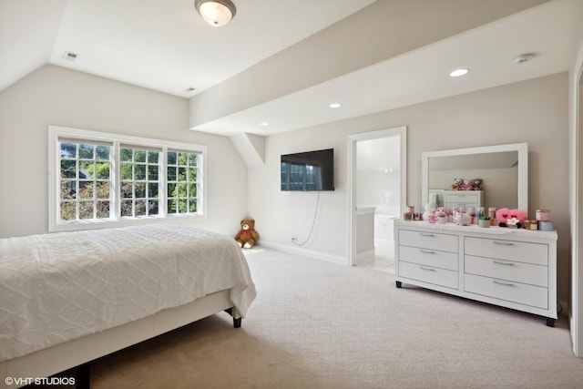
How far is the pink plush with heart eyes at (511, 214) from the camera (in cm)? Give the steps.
Edges: (495, 215), (526, 215)
Real size ≈ 30.7 cm
Size in the image = 526 − 495 = 31 px
Focal length ≈ 260 px
Distance = focal length × real size ÷ size in the image = 260 × 30.7 ÷ 31 = 257.5 cm
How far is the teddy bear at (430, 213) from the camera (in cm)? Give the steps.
Edges: (431, 203), (426, 221)
Real size ≈ 22.0 cm
Size in the image = √((431 − 426)² + (221 − 203)²) = 19 px
Distance = focal length × real size ÷ size in the image = 260 × 22.0 ÷ 19 = 301.1 cm
